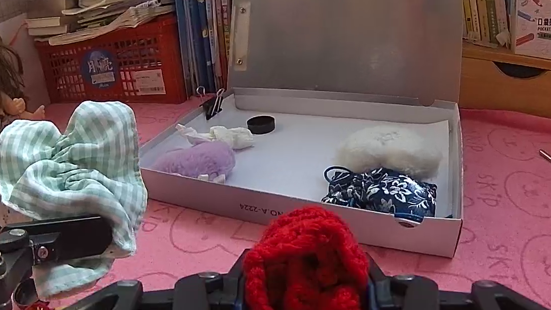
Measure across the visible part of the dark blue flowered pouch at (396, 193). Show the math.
Real size ≈ 8.6 cm
Edges: (326, 179), (435, 202)
Apparent size = √((435 - 326)² + (202 - 179)²) = 111 px
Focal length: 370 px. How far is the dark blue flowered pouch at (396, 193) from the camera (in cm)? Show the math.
Distance from the camera = focal length × real size / apparent size = 370 × 8.6 / 111 = 28.7 cm
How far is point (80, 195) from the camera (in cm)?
14.6
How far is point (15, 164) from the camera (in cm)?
14.2
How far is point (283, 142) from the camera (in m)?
0.41
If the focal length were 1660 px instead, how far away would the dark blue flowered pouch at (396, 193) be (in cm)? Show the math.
Distance from the camera = focal length × real size / apparent size = 1660 × 8.6 / 111 = 128.6 cm
